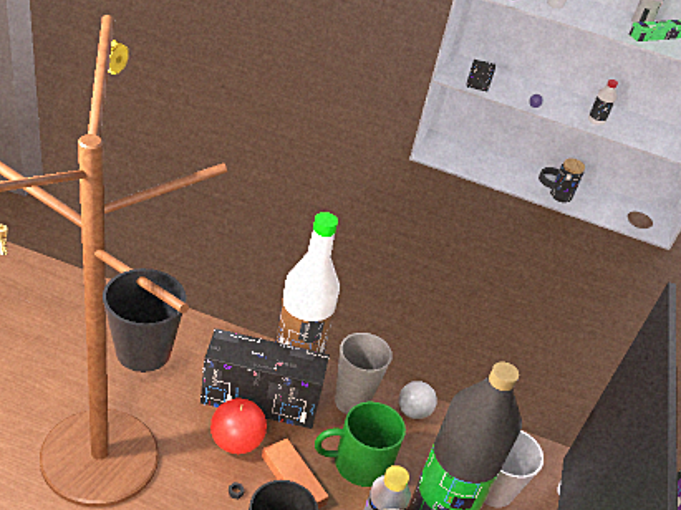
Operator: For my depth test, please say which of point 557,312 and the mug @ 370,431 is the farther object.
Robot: It would be point 557,312.
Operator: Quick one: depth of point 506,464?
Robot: Looks like 1.27 meters.
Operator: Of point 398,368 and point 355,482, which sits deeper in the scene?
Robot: I think point 398,368.
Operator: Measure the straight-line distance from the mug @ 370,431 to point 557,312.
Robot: 1.49 meters
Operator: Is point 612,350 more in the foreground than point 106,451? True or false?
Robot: False.
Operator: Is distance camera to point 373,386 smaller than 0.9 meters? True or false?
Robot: False.
